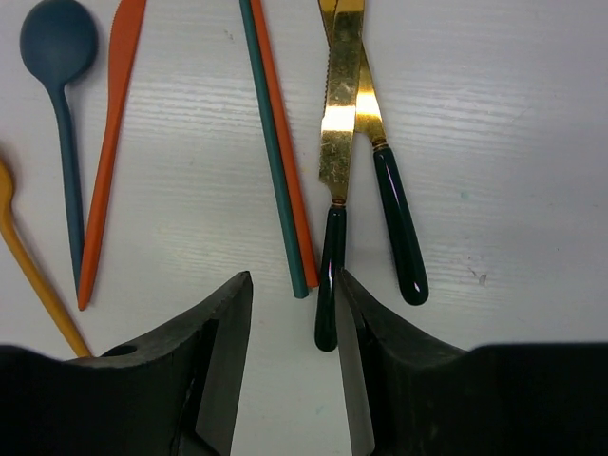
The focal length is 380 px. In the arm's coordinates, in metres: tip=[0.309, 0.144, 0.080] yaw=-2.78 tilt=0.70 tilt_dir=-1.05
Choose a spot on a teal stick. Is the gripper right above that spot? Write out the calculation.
Teal stick: pixel (283, 204)
Where the gripper would land: (310, 248)
Offset right in the picture ≈ -0.013 m
Offset up in the picture ≈ 0.024 m
Picture right, in the arm's axes = (cos(yaw), sin(yaw)) = (cos(-2.78), sin(-2.78)) = (-0.935, -0.354)
Picture up, in the arm's axes = (-sin(yaw), cos(yaw)) = (0.354, -0.935)
Move = offset right * picture right + offset up * picture up = -0.013 * (-0.935, -0.354) + 0.024 * (0.354, -0.935) = (0.021, -0.018) m
Target = tip + move = (0.309, 0.144) + (0.021, -0.018) = (0.330, 0.126) m
Length of the move = sqrt(0.021^2 + (-0.018)^2) = 0.028 m
Lined up (within 0.02 m)? 0.028 >= 0.02, so no
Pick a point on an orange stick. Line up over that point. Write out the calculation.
Orange stick: pixel (286, 144)
Where the gripper would land: (310, 248)
Offset right in the picture ≈ -0.011 m
Offset up in the picture ≈ 0.055 m
Picture right, in the arm's axes = (cos(yaw), sin(yaw)) = (cos(-2.78), sin(-2.78)) = (-0.935, -0.354)
Picture up, in the arm's axes = (-sin(yaw), cos(yaw)) = (0.354, -0.935)
Move = offset right * picture right + offset up * picture up = -0.011 * (-0.935, -0.354) + 0.055 * (0.354, -0.935) = (0.030, -0.048) m
Target = tip + move = (0.309, 0.144) + (0.030, -0.048) = (0.339, 0.096) m
Length of the move = sqrt(0.030^2 + (-0.048)^2) = 0.057 m
Lined up before moving (within 0.02 m)? 0.057 >= 0.02, so no
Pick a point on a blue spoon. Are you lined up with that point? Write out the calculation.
Blue spoon: pixel (58, 45)
Where the gripper would land: (310, 248)
Offset right in the picture ≈ -0.127 m
Offset up in the picture ≈ 0.107 m
Picture right, in the arm's axes = (cos(yaw), sin(yaw)) = (cos(-2.78), sin(-2.78)) = (-0.935, -0.354)
Picture up, in the arm's axes = (-sin(yaw), cos(yaw)) = (0.354, -0.935)
Move = offset right * picture right + offset up * picture up = -0.127 * (-0.935, -0.354) + 0.107 * (0.354, -0.935) = (0.157, -0.055) m
Target = tip + move = (0.309, 0.144) + (0.157, -0.055) = (0.466, 0.089) m
Length of the move = sqrt(0.157^2 + (-0.055)^2) = 0.166 m
Lined up (within 0.02 m)? 0.166 >= 0.02, so no
